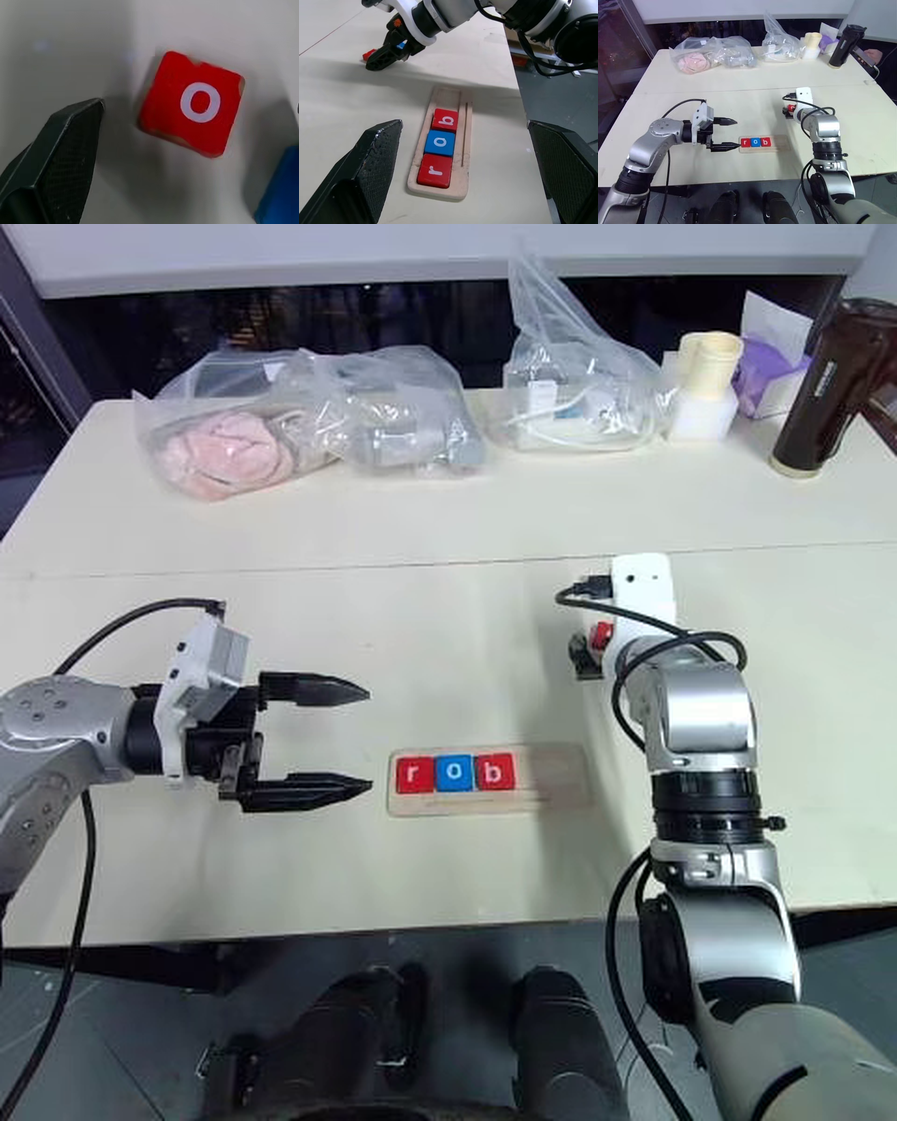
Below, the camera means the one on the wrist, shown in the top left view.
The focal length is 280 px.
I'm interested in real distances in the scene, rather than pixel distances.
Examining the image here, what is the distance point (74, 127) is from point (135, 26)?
0.056 m

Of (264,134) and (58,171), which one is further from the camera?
(264,134)

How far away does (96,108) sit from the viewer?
9.2cm

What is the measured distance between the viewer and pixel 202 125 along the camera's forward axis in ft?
0.312

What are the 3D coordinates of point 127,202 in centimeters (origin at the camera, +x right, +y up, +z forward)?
(-0.8, -3.2, 10.2)

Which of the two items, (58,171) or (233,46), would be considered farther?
(233,46)

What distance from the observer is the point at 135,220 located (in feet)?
0.332

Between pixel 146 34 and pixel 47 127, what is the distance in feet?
0.197

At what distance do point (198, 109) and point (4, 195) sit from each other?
0.206ft

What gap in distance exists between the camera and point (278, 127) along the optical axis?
107mm

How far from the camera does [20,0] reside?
11.4cm

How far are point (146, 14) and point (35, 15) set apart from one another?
4.7 centimetres

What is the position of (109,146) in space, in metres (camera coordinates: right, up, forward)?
(-0.015, -0.013, 0.105)

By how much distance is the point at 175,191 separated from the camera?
0.103 m

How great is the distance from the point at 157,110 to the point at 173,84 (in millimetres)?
11

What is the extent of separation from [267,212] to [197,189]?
0.024 meters

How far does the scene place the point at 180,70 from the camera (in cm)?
9.9

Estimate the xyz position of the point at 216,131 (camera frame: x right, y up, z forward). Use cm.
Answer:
(2.3, -0.6, 9.5)

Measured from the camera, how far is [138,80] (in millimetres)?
110

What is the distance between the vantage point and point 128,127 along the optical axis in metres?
0.107

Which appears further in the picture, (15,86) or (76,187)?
(15,86)
